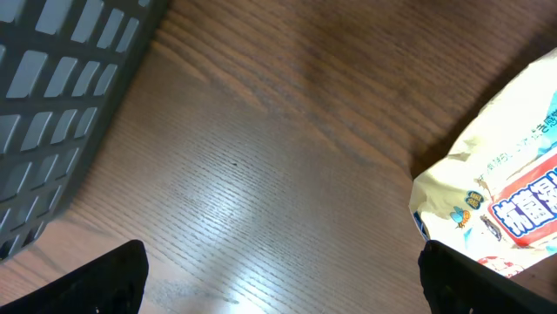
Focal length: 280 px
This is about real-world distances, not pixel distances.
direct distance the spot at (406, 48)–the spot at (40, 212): 32.8 centimeters
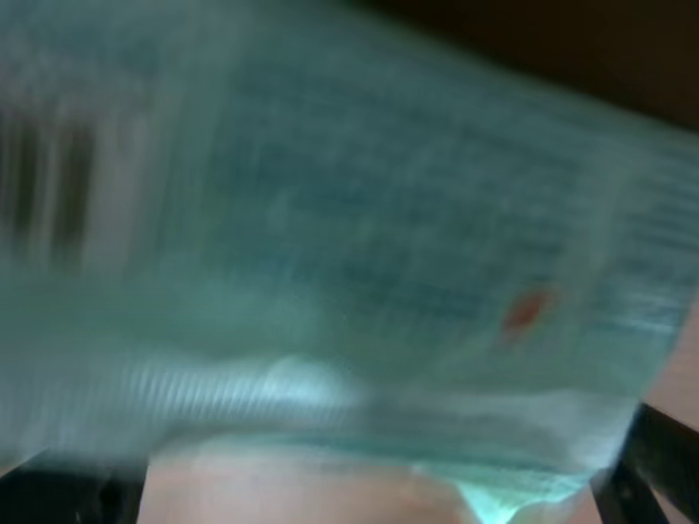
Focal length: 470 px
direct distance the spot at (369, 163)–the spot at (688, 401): 12.3 centimeters
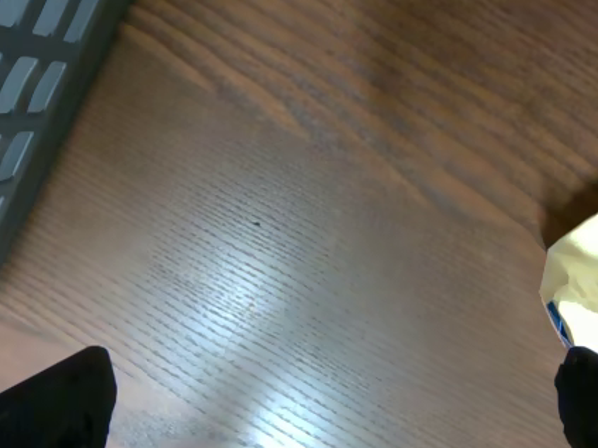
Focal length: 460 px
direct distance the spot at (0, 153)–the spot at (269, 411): 20.0 centimeters
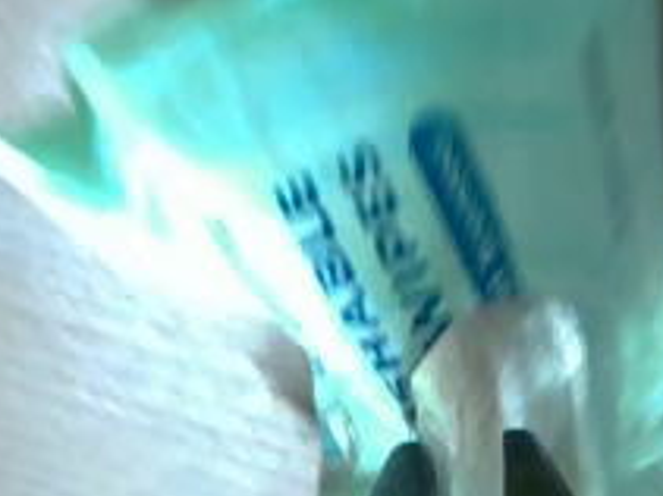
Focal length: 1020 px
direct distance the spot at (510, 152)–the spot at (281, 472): 7.5 centimeters
